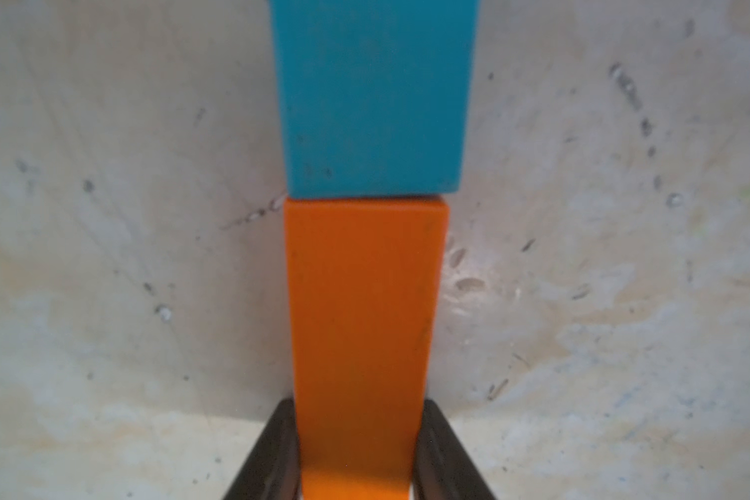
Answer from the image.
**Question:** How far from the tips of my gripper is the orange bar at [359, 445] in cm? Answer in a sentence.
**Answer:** Right now, the orange bar is 1.7 cm from the gripper tips.

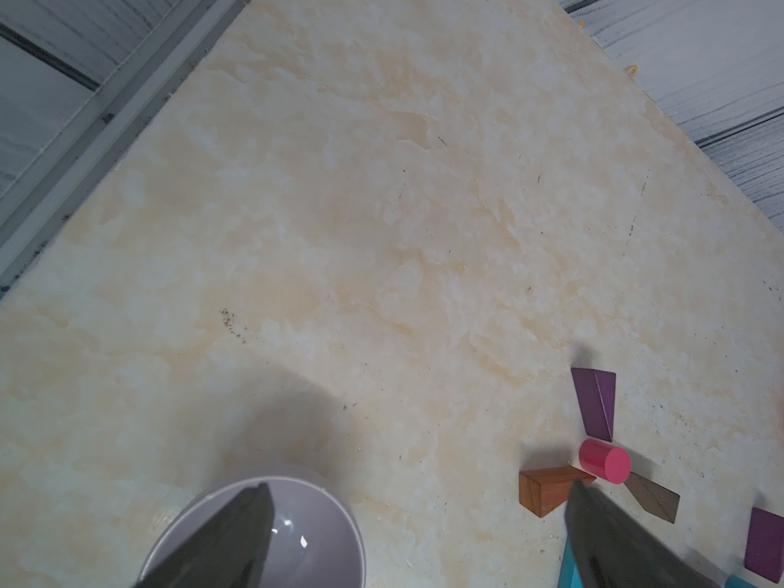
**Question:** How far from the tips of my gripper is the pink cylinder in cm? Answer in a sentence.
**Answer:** Right now, the pink cylinder is 27.0 cm from the gripper tips.

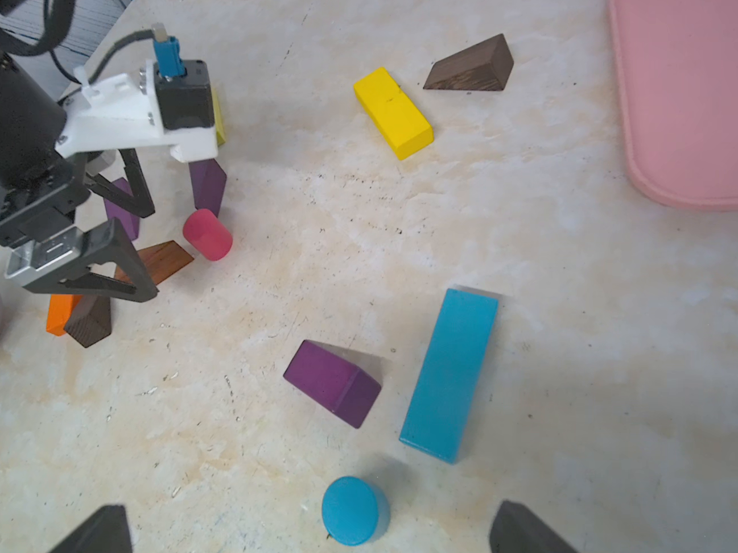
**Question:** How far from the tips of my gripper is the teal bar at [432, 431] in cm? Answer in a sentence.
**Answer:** Right now, the teal bar is 12.7 cm from the gripper tips.

